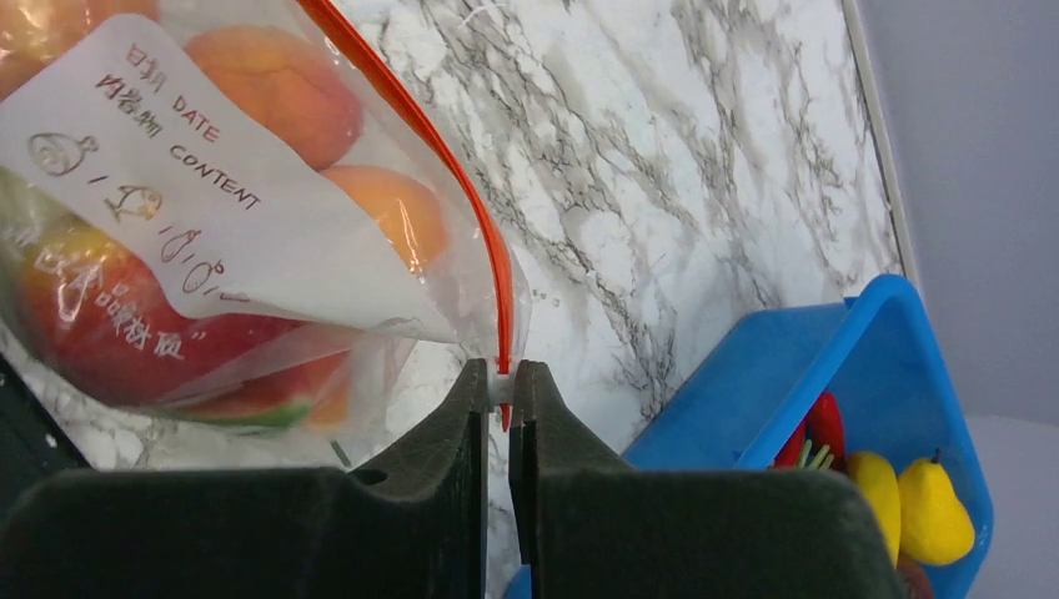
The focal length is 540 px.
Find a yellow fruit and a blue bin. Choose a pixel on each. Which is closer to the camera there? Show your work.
Yellow fruit: pixel (935, 521), depth: about 45.0 cm
Blue bin: pixel (729, 439), depth: about 35.0 cm
Comparison: 35.0 < 45.0
Closer to the camera: blue bin
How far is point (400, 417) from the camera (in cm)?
33.9
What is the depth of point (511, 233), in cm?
37.0
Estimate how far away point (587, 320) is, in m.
0.404
